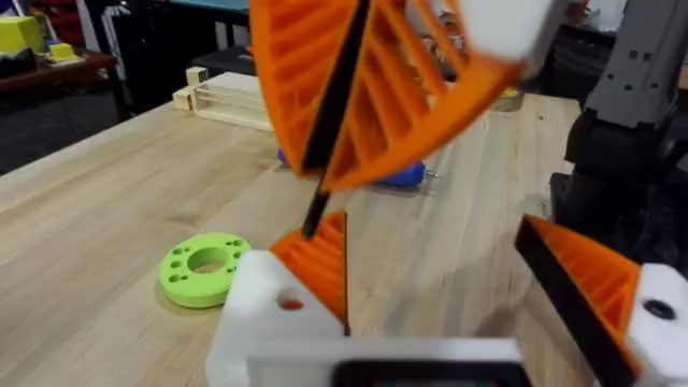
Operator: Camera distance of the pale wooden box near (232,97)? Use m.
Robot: 0.70 metres
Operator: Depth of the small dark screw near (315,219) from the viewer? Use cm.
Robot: 13 centimetres
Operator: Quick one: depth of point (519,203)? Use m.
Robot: 0.51 metres
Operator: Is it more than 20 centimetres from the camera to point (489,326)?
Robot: Yep
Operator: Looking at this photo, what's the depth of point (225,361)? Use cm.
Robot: 9 centimetres
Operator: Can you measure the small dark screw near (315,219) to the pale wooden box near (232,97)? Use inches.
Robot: 25 inches
